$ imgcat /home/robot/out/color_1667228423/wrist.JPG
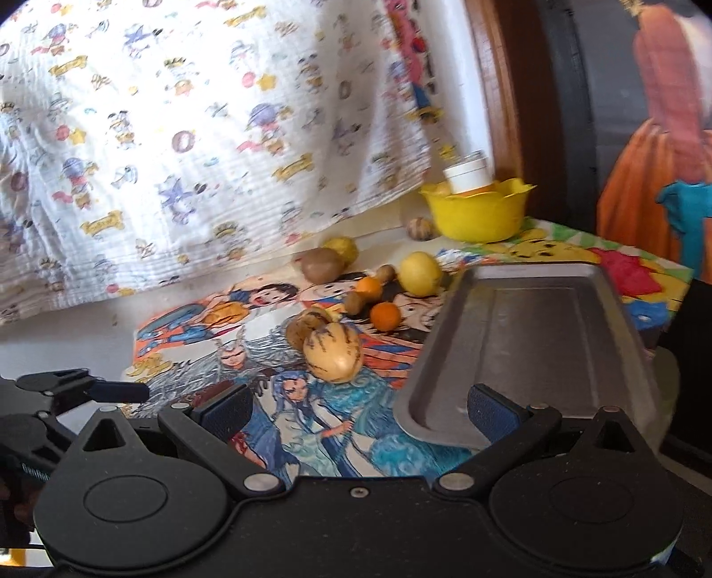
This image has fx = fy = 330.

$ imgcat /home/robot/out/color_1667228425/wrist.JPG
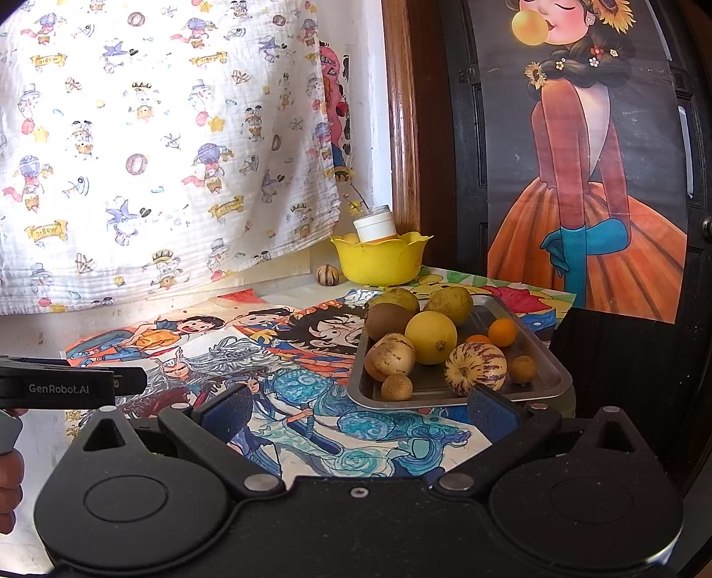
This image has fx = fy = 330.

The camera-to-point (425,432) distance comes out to 229 millimeters.
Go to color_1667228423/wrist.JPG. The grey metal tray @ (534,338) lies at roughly 289 millimeters from the camera.
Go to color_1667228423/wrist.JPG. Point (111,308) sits 440 millimeters from the camera.
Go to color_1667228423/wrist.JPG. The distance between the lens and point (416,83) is 570 millimeters.
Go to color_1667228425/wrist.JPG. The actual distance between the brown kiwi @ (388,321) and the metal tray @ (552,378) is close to 190 millimeters.
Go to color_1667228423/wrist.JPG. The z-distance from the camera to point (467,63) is 574 millimeters.
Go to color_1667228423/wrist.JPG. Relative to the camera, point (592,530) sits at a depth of 35 millimeters.
